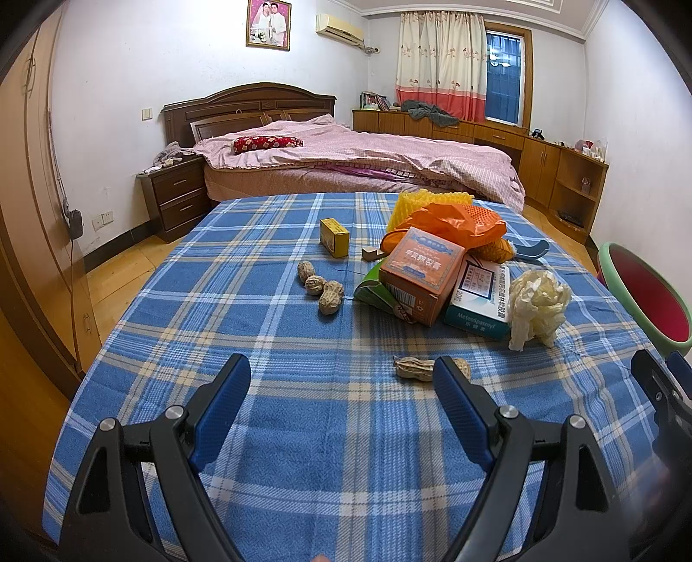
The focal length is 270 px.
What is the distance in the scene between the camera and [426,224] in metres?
0.196

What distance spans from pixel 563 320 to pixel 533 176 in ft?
9.939

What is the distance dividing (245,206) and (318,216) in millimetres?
139

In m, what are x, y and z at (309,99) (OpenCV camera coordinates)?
(-0.365, -2.043, 2.387)

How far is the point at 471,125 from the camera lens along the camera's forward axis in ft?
7.894

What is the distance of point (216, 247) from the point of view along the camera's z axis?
0.955 ft

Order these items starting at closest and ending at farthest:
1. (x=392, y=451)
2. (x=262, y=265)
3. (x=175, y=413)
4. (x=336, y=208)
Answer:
1. (x=175, y=413)
2. (x=392, y=451)
3. (x=262, y=265)
4. (x=336, y=208)

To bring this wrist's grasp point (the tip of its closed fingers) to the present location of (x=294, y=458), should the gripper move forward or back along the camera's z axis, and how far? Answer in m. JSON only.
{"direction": "back", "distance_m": 0.020}

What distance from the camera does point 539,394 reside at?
129mm

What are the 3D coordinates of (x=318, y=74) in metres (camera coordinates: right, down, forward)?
(-0.276, -2.453, 2.365)

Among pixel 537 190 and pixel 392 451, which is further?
pixel 537 190

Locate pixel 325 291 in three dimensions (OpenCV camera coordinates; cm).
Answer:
(-1.3, 0.4, 20.4)

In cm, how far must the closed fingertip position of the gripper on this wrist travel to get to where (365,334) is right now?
5.5

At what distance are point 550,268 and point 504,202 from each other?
59.2 cm

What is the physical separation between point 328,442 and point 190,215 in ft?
6.216

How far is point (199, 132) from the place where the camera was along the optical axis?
1.581 meters

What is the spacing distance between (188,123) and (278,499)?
227.6 centimetres

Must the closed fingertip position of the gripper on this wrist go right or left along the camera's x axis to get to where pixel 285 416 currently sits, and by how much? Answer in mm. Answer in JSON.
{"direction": "left", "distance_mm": 31}

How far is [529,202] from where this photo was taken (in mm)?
2332

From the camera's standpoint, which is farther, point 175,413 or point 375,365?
point 375,365

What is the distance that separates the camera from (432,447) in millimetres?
113

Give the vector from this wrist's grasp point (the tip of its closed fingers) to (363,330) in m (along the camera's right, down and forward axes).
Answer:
(0.015, -0.003, 0.056)

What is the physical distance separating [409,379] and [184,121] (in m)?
2.242

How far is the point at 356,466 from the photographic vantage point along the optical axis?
0.354 feet

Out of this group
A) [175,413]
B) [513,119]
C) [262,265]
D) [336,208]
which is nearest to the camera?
[175,413]

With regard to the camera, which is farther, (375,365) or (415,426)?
(375,365)

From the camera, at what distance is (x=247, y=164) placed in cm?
131.8
